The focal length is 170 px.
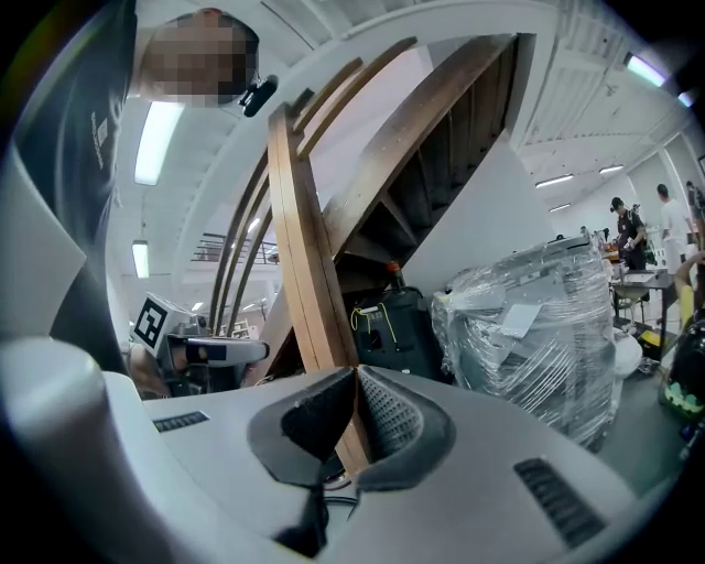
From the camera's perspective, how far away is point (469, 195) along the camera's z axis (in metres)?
1.452

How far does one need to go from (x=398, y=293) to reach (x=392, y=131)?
0.924m

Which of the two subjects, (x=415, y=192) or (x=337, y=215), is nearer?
(x=337, y=215)

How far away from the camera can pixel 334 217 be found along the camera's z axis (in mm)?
693

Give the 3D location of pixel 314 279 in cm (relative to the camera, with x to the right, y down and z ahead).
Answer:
(-14.9, -1.1, 56.6)

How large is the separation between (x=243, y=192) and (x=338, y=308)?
0.997m

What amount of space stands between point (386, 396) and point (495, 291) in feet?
1.699

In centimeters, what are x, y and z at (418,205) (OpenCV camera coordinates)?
(43.9, -55.7, 110.0)

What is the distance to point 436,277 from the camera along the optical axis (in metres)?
1.634

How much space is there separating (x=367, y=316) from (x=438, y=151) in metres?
1.120

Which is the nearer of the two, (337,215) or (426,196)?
(337,215)

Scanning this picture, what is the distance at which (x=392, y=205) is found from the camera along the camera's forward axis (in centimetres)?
89.2

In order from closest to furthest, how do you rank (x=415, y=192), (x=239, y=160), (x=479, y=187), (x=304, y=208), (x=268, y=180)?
(x=304, y=208) < (x=268, y=180) < (x=415, y=192) < (x=239, y=160) < (x=479, y=187)

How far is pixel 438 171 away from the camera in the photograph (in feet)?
3.053

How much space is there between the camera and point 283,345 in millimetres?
907

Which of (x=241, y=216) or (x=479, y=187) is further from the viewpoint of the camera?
(x=479, y=187)

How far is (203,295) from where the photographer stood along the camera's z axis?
107.86 inches

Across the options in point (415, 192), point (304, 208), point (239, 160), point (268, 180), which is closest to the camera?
point (304, 208)

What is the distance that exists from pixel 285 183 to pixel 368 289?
1.004 metres

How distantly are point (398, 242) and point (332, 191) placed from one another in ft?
2.760

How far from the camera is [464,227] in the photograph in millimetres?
1497

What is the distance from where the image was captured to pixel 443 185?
1.138m

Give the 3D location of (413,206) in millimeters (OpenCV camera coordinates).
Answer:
(407, -551, 1110)
